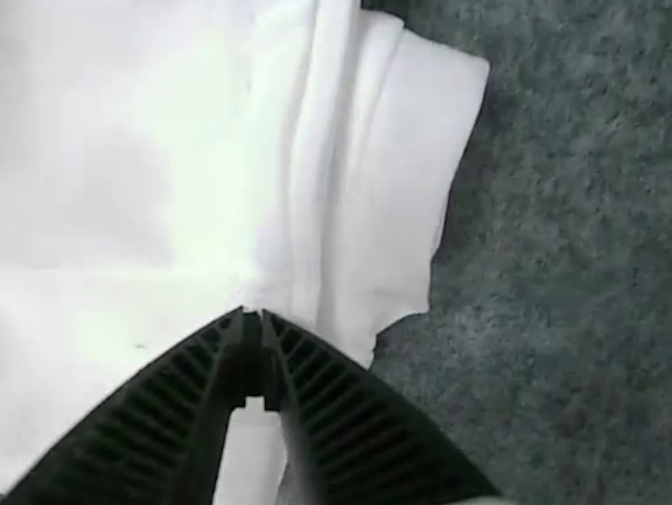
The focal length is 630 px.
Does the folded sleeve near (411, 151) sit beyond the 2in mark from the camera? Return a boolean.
True
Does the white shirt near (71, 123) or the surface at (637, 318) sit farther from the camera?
The surface at (637, 318)
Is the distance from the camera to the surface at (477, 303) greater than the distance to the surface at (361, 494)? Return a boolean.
True
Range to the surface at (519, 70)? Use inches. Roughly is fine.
5in
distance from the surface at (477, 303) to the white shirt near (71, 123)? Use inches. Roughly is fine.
4in
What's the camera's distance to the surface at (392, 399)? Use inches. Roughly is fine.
4in
